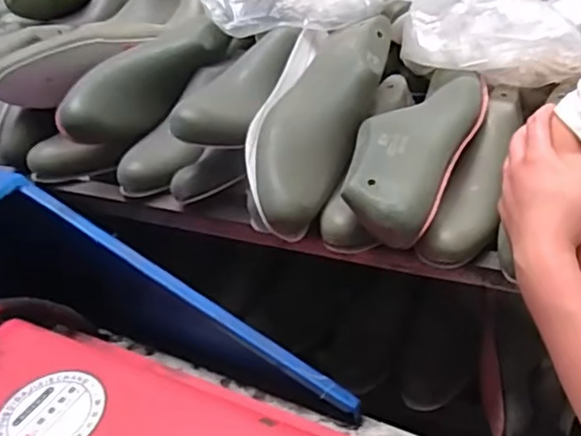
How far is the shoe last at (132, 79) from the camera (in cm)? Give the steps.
Edge pixels: (77, 142), (204, 16)
True size ≈ 21.9 cm
Apparent size = √((204 − 77)² + (142 − 16)²) = 179 px
Focal length ≈ 640 px
Depth = focal length × true size ÷ apparent size = 640 × 21.9 ÷ 179 = 78.3 cm
